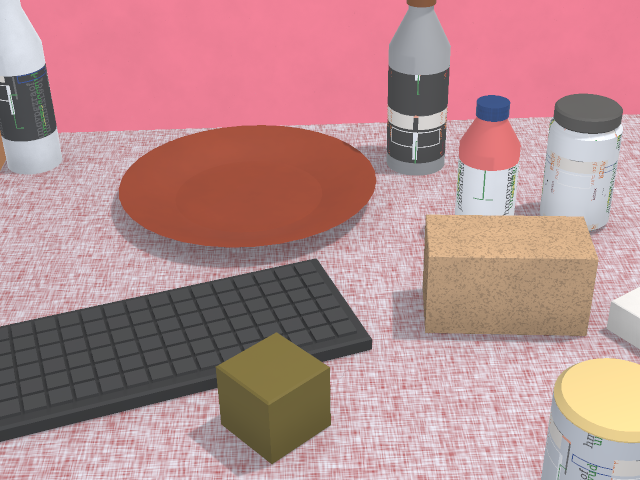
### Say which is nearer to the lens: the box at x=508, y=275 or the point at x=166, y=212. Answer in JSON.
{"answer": "box at x=508, y=275"}

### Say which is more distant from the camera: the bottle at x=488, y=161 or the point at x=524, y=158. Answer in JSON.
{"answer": "point at x=524, y=158"}

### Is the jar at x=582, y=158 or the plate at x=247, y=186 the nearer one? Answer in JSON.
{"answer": "jar"}

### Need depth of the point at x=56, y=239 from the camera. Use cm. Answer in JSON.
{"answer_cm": 94.6}

